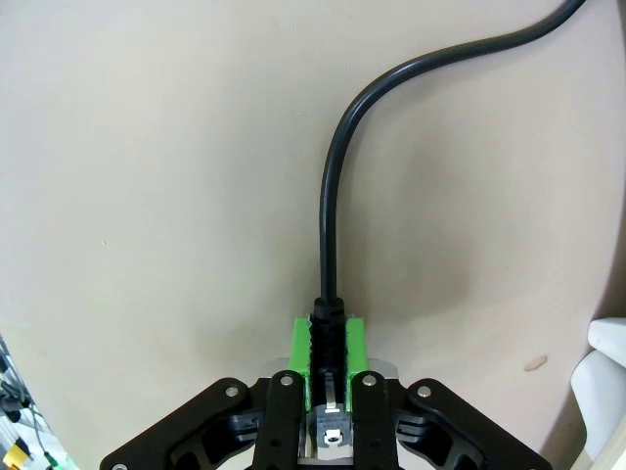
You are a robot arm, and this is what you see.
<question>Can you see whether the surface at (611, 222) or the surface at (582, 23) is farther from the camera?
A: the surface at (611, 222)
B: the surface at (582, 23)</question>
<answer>A: the surface at (611, 222)</answer>
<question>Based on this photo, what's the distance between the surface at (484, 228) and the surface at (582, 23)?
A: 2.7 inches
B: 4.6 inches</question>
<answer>B: 4.6 inches</answer>
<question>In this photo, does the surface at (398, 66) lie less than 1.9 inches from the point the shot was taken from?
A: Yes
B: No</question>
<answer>B: No</answer>
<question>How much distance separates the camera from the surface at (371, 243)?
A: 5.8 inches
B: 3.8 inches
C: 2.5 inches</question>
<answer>A: 5.8 inches</answer>
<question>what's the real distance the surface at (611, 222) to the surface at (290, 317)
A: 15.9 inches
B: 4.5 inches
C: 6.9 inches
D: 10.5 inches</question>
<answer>C: 6.9 inches</answer>
